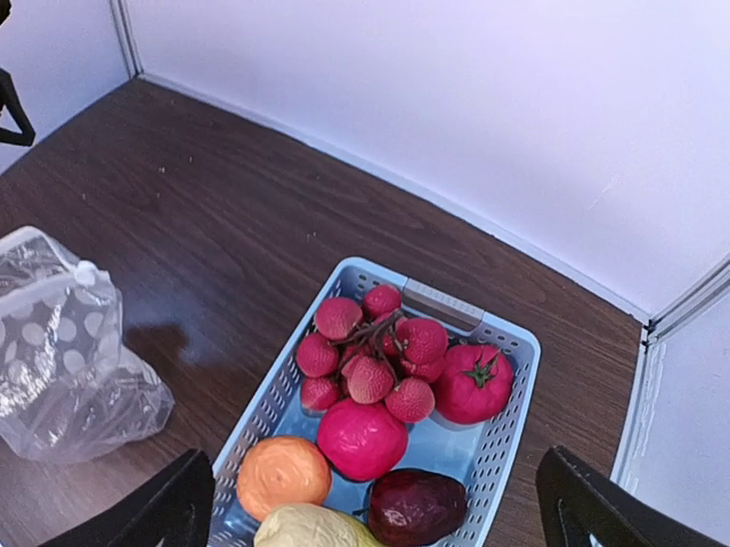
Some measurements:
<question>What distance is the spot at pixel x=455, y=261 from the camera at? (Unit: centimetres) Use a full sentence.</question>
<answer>The camera is separated from the spot at pixel x=455, y=261 by 48.6 cm.</answer>
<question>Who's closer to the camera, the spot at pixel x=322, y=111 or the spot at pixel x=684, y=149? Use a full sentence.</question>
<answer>Of the spot at pixel x=322, y=111 and the spot at pixel x=684, y=149, the lower depth value goes to the spot at pixel x=684, y=149.</answer>
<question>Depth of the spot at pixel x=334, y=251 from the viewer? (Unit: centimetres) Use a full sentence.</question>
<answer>The spot at pixel x=334, y=251 lies at roughly 47.7 cm from the camera.</answer>
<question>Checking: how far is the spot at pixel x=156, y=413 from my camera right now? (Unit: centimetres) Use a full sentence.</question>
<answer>The spot at pixel x=156, y=413 has a depth from the camera of 31.8 cm.</answer>
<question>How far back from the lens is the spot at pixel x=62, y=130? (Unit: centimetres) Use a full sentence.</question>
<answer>The camera sees the spot at pixel x=62, y=130 at a depth of 58.4 cm.</answer>
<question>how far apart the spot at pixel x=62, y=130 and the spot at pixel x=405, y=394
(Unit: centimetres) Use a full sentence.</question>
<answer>distance from the spot at pixel x=62, y=130 to the spot at pixel x=405, y=394 is roughly 82.2 cm</answer>
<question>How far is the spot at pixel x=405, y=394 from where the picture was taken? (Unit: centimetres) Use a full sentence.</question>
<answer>Looking through the camera, the spot at pixel x=405, y=394 is about 28.8 cm away.</answer>
